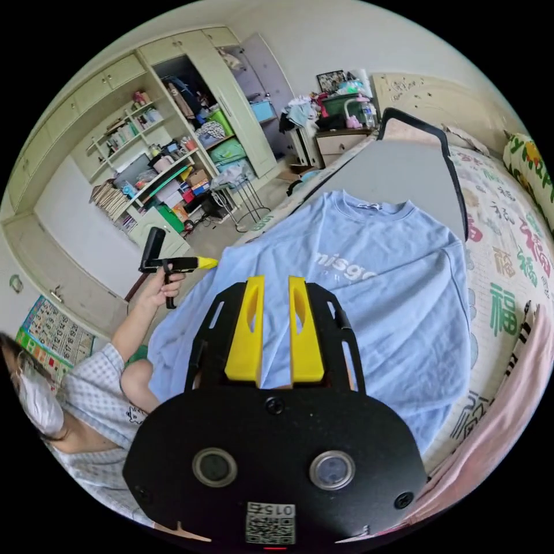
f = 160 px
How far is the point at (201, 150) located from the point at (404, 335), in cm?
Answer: Around 204.4cm
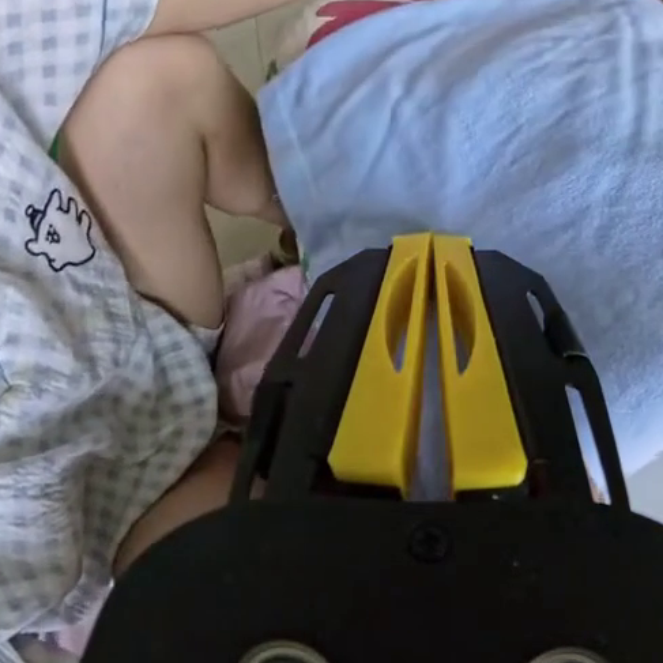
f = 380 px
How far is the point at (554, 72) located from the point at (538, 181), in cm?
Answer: Around 6.4cm
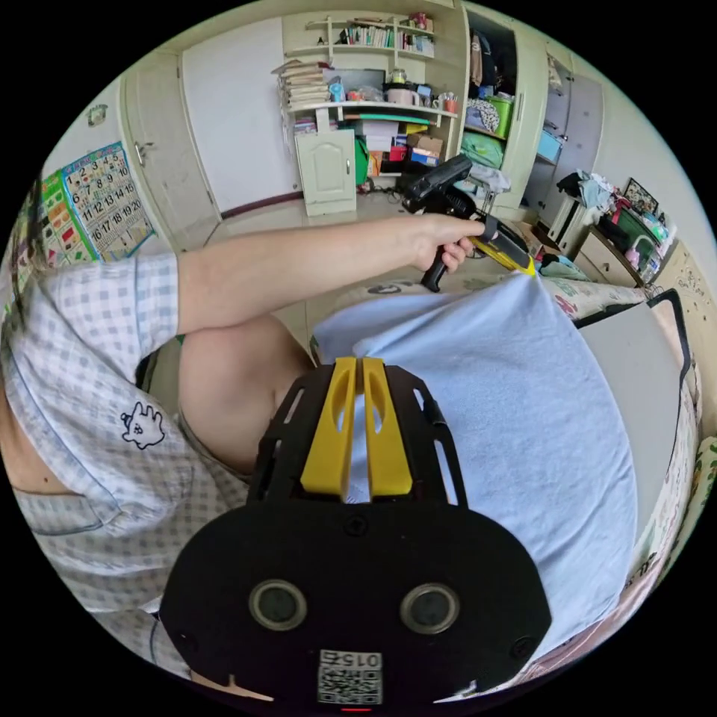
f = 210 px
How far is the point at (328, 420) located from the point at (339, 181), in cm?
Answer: Around 168.4cm
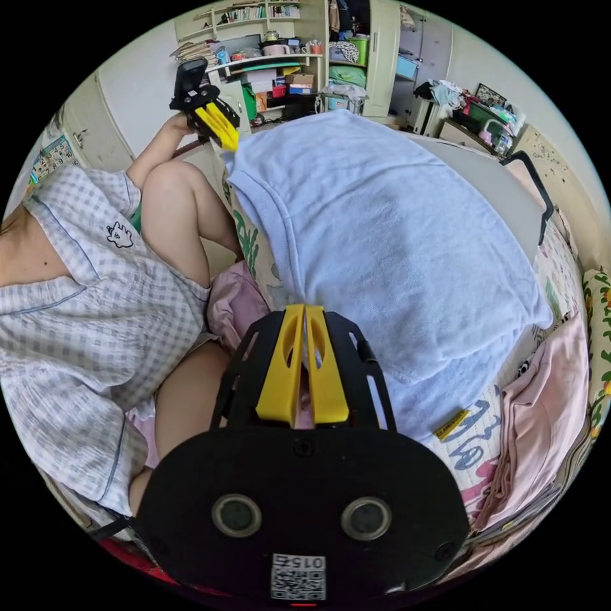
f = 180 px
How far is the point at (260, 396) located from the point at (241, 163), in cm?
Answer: Around 26.0cm
